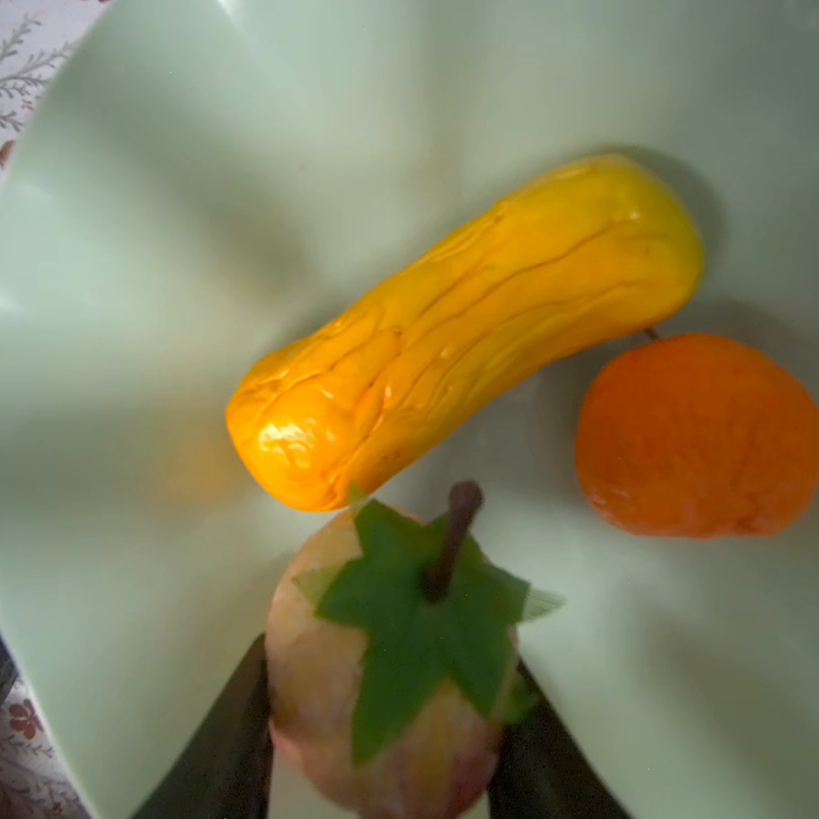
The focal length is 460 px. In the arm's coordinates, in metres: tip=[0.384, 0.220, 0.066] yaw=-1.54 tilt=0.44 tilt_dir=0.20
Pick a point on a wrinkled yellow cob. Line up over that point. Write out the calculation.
Wrinkled yellow cob: at (463, 333)
Going straight down, the gripper lands at: (380, 661)
Offset right in the picture: about 0.017 m
Offset up in the picture: about 0.064 m
Picture right, in the arm's axes = (cos(yaw), sin(yaw)) = (cos(-1.54), sin(-1.54)) = (0.031, -1.000)
Picture up, in the arm's axes = (-sin(yaw), cos(yaw)) = (1.000, 0.031)
Move = offset right * picture right + offset up * picture up = 0.017 * (0.031, -1.000) + 0.064 * (1.000, 0.031) = (0.065, -0.015) m
Target = tip + move = (0.384, 0.220) + (0.065, -0.015) = (0.449, 0.205) m
Distance to move = sqrt(0.065^2 + (-0.015)^2) = 0.067 m
Lined up already (within 0.02 m)? 0.067 >= 0.02, so no
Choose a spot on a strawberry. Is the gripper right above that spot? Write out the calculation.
Strawberry: at (312, 637)
Going straight down, the gripper lands at: (380, 661)
Offset right in the picture: about -0.008 m
Offset up in the picture: about 0.017 m
Picture right, in the arm's axes = (cos(yaw), sin(yaw)) = (cos(-1.54), sin(-1.54)) = (0.031, -1.000)
Picture up, in the arm's axes = (-sin(yaw), cos(yaw)) = (1.000, 0.031)
Move = offset right * picture right + offset up * picture up = -0.008 * (0.031, -1.000) + 0.017 * (1.000, 0.031) = (0.017, 0.009) m
Target = tip + move = (0.384, 0.220) + (0.017, 0.009) = (0.401, 0.229) m
Distance to move = sqrt(0.017^2 + 0.009^2) = 0.019 m
Lined up (within 0.02 m)? 0.019 < 0.02, so yes
